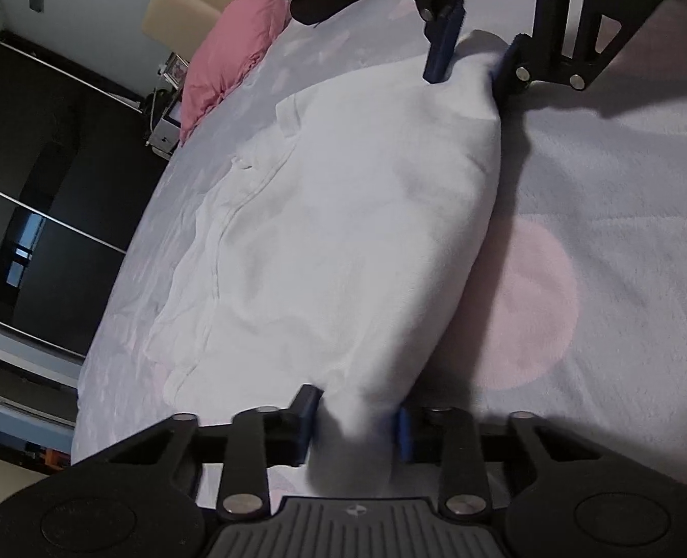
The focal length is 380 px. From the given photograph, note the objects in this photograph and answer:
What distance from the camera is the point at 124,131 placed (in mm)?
2145

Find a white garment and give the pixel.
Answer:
[332, 226]

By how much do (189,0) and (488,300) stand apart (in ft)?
5.596

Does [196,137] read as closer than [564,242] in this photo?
No

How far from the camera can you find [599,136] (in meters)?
0.118

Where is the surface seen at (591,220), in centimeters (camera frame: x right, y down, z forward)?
(8.7, -2.2, 11.2)

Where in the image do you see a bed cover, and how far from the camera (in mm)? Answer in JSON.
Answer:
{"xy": [634, 226], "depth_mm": 99}

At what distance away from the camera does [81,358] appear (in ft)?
6.727

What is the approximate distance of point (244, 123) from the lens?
0.586 metres

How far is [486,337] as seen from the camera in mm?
127

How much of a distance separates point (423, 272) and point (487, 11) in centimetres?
23.3

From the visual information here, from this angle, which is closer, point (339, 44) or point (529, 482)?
point (529, 482)

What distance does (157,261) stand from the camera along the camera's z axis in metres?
0.666

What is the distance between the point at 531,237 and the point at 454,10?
104 mm

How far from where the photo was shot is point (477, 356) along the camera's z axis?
0.416ft

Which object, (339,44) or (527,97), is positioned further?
(339,44)

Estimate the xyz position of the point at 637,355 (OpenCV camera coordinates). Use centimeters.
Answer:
(8.7, 2.1, 8.6)

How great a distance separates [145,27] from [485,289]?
6.558ft

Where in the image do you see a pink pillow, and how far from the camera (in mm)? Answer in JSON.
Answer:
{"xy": [230, 58], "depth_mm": 920}

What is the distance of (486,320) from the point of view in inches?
5.10
